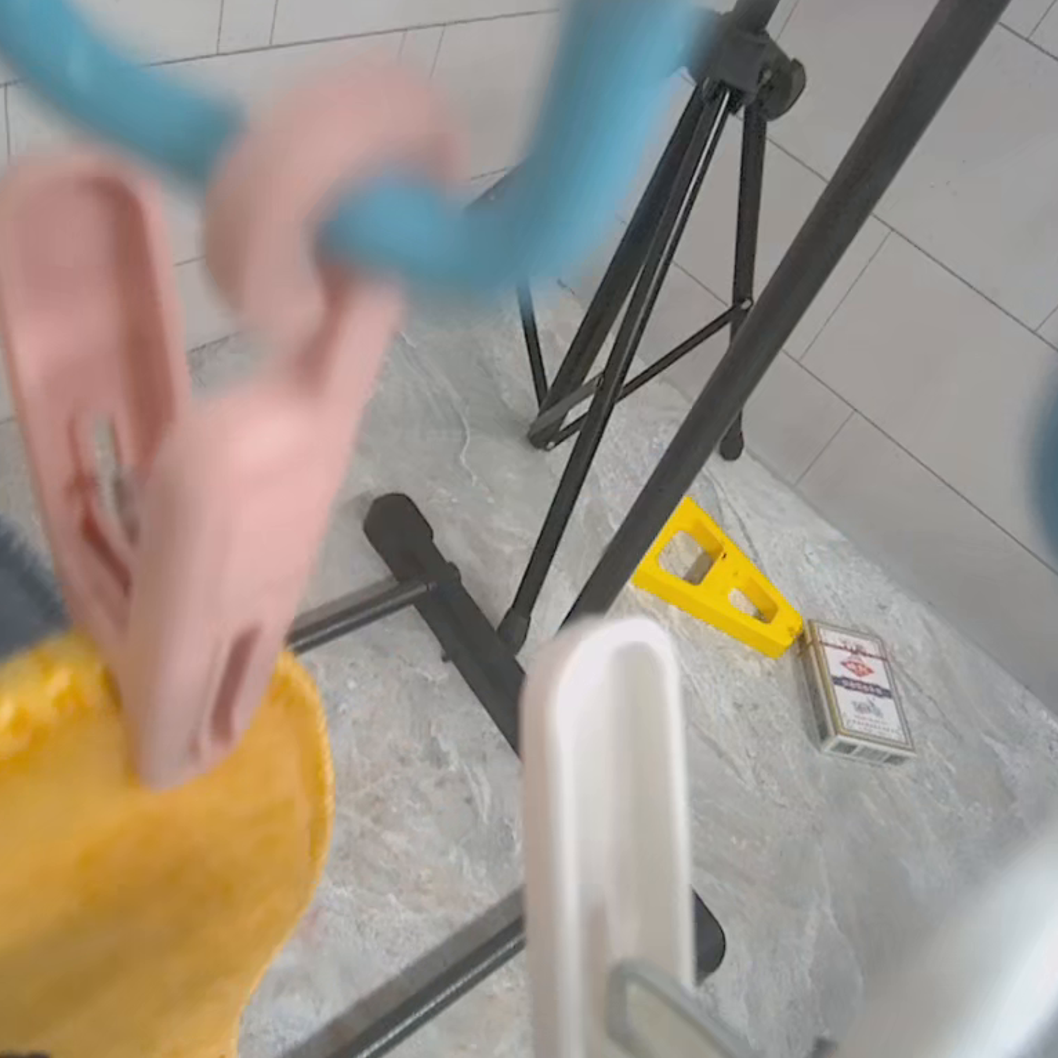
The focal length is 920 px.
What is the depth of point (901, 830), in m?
0.581
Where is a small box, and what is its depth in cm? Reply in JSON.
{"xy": [862, 723], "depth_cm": 60.9}
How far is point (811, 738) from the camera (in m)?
0.603
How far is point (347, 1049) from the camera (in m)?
0.408
